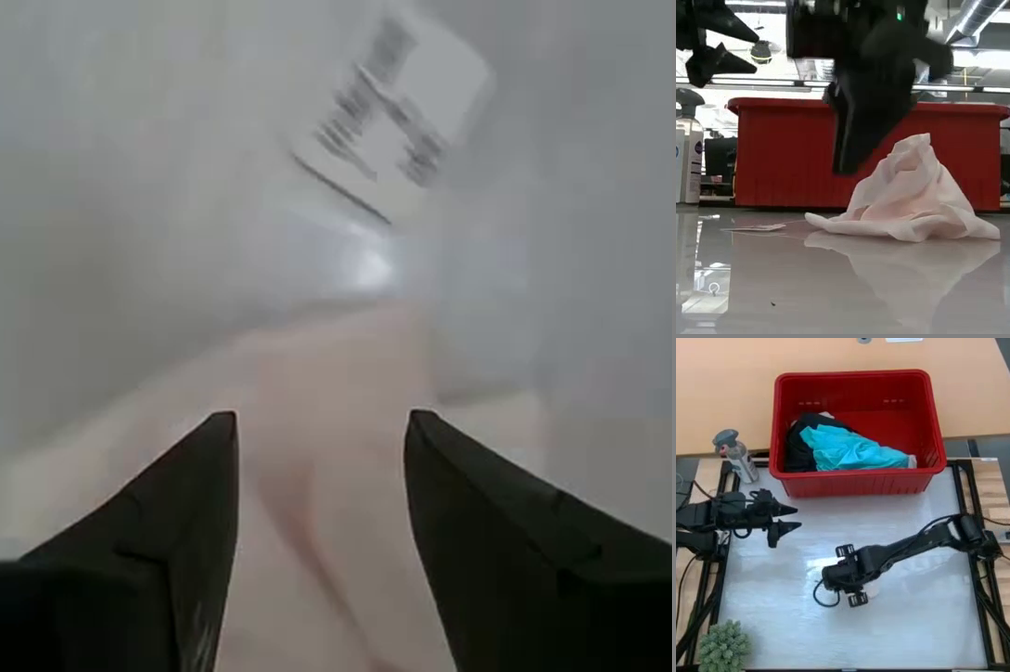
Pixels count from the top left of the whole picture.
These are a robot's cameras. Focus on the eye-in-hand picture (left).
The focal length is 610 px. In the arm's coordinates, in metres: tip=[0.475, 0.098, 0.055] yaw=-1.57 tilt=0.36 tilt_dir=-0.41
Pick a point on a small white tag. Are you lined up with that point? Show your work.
Small white tag: at (398, 103)
Spot straight below the gripper: (274, 405)
Gap right in the image ≈ 0.032 m
Gap up in the image ≈ 0.078 m
Image right, in the arm's axes = (cos(yaw), sin(yaw)) = (cos(-1.57), sin(-1.57)) = (0.001, -1.000)
Image up, in the arm's axes = (-sin(yaw), cos(yaw)) = (1.000, 0.001)
Move = gap right × image right + gap up × image up = 0.032 × (0.001, -1.000) + 0.078 × (1.000, 0.001) = (0.078, -0.032) m
Target = tip + move = (0.475, 0.098) + (0.078, -0.032) = (0.553, 0.066) m
Length of the move = √(0.078² + (-0.032)²) = 0.084 m
Lined up (within 0.02 m)? 0.084 ≥ 0.02, so no
